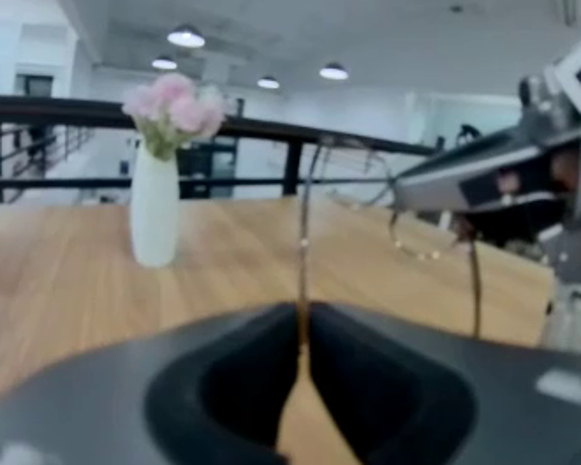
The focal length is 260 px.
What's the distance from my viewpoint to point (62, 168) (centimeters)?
282
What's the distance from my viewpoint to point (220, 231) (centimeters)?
58
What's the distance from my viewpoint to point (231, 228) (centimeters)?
60
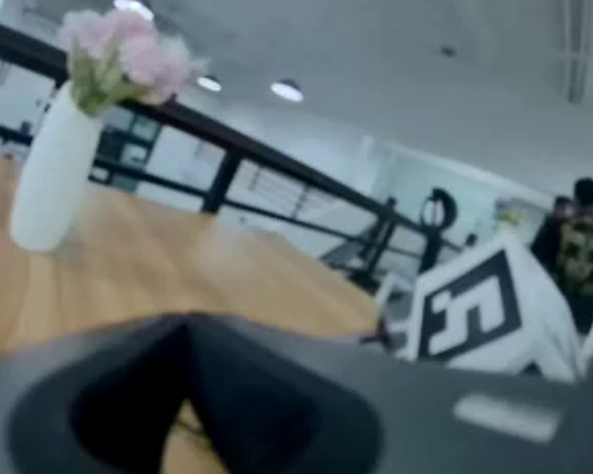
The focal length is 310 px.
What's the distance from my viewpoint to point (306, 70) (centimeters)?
525
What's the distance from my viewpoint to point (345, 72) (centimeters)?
516
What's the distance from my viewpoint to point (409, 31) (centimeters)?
378
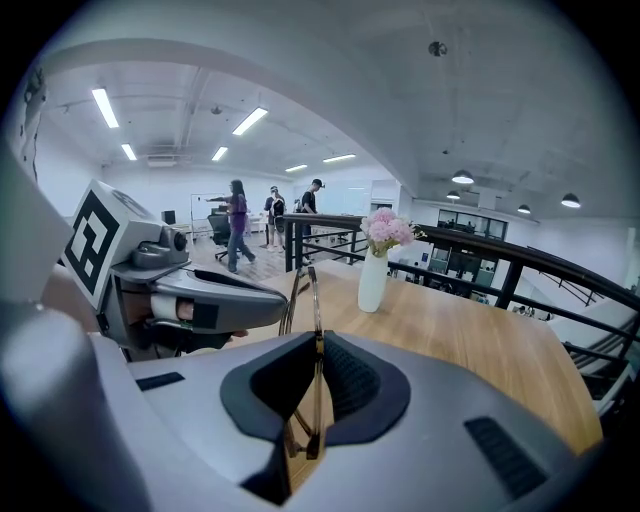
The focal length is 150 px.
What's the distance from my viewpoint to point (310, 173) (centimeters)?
510
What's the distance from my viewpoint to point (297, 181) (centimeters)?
520
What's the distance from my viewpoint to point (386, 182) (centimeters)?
418
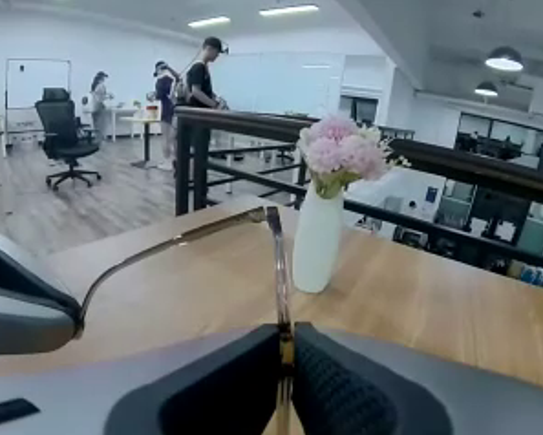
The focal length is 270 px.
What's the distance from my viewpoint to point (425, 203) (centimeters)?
535
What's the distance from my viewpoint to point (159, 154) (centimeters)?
438
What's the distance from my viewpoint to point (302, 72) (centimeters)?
450
